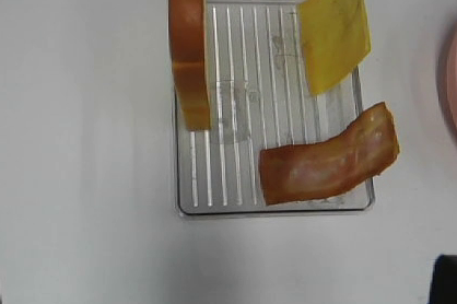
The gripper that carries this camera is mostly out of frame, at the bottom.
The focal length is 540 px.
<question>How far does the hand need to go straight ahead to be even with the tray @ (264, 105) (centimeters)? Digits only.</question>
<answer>30.6</answer>
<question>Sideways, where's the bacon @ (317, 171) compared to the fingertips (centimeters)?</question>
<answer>right: 8.1</answer>
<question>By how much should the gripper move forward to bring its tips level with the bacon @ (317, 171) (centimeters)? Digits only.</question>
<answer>27.2</answer>
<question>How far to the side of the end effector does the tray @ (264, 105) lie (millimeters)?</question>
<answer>right: 43</answer>
